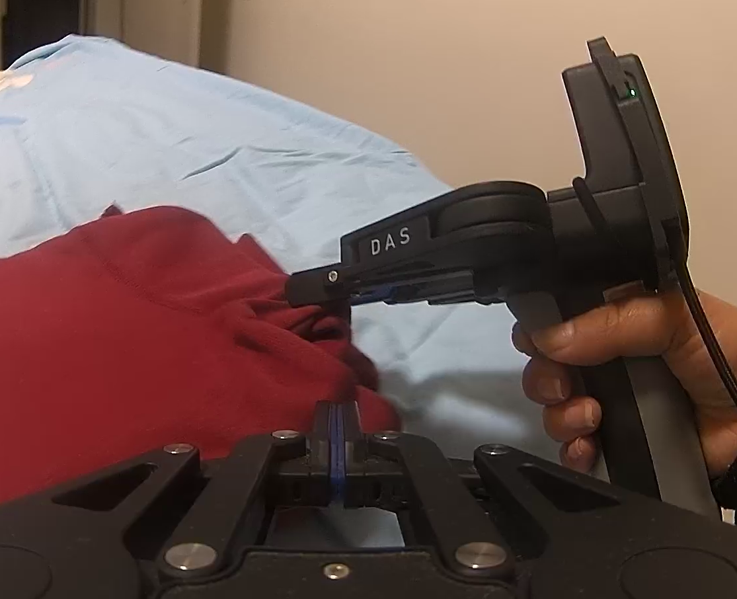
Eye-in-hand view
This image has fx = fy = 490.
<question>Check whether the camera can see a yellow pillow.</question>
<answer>No</answer>
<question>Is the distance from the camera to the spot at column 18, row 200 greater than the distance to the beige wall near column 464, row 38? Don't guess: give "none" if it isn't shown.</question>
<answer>No</answer>
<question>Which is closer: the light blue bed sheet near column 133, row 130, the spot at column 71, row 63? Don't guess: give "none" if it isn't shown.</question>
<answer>light blue bed sheet near column 133, row 130</answer>
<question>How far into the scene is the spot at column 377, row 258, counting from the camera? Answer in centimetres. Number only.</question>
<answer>18.5</answer>
